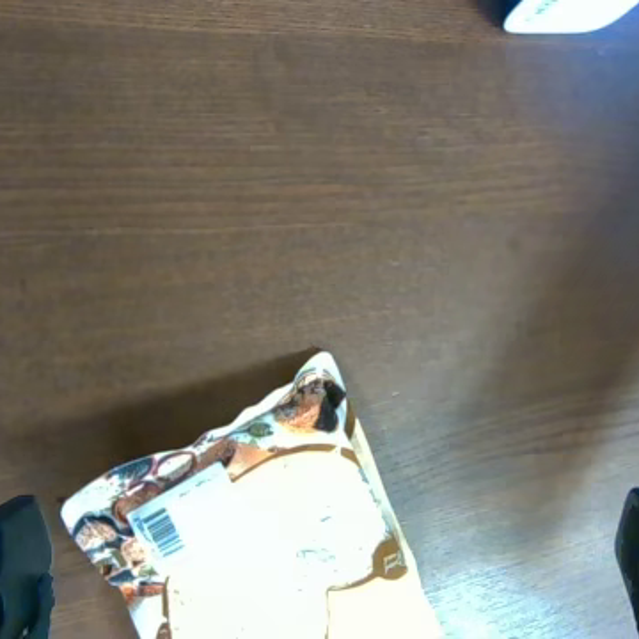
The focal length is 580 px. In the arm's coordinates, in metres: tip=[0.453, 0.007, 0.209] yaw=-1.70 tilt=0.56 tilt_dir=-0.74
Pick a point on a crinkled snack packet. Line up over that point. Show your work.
Crinkled snack packet: at (238, 533)
Spot straight below the gripper: (192, 379)
Offset right in the picture: about 0.021 m
Offset up in the picture: about -0.076 m
Picture right, in the arm's axes = (cos(yaw), sin(yaw)) = (cos(-1.70), sin(-1.70)) = (-0.129, -0.992)
Picture up, in the arm's axes = (-sin(yaw), cos(yaw)) = (0.992, -0.129)
Move = offset right * picture right + offset up * picture up = 0.021 * (-0.129, -0.992) + (-0.076) * (0.992, -0.129) = (-0.078, -0.011) m
Goal = tip + move = (0.453, 0.007) + (-0.078, -0.011) = (0.375, -0.004) m
Length of the move = sqrt((-0.078)^2 + (-0.011)^2) = 0.079 m
Lined up already (within 0.02 m)? 0.079 >= 0.02, so no
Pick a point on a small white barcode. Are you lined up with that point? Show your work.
Small white barcode: at (160, 524)
Spot straight below the gripper: (192, 379)
Offset right in the picture: about -0.017 m
Offset up in the picture: about -0.066 m
Picture right, in the arm's axes = (cos(yaw), sin(yaw)) = (cos(-1.70), sin(-1.70)) = (-0.129, -0.992)
Picture up, in the arm's axes = (-sin(yaw), cos(yaw)) = (0.992, -0.129)
Move = offset right * picture right + offset up * picture up = -0.017 * (-0.129, -0.992) + (-0.066) * (0.992, -0.129) = (-0.063, 0.025) m
Goal = tip + move = (0.453, 0.007) + (-0.063, 0.025) = (0.390, 0.032) m
Length of the move = sqrt((-0.063)^2 + 0.025^2) = 0.068 m
Lined up (within 0.02 m)? 0.068 >= 0.02, so no
